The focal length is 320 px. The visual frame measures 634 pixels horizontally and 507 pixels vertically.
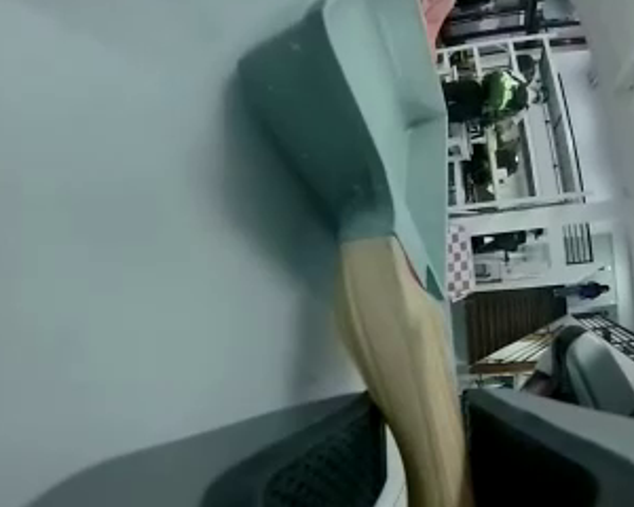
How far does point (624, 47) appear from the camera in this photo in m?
1.996

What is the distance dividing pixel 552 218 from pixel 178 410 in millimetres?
3846

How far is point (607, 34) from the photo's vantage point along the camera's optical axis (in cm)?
225.4

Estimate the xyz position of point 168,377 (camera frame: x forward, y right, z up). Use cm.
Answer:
(8.9, -4.3, -3.4)

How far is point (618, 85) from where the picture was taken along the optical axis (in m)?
2.253

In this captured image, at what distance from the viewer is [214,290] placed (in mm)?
109

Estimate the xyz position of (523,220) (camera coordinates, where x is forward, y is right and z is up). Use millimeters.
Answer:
(3040, 2268, 365)

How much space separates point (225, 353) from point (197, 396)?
0.017 m

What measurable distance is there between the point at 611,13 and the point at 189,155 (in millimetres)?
4669

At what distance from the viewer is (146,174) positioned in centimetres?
8.9

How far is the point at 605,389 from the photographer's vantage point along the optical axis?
4.43 inches

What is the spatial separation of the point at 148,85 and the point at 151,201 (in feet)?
0.109

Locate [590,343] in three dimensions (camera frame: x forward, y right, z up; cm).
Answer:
(12.1, 13.6, -5.0)

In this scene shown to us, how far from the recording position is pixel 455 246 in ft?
8.497

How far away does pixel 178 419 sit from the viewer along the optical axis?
0.089 m

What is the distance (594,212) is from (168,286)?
3982mm

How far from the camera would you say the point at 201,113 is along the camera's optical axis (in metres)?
0.105
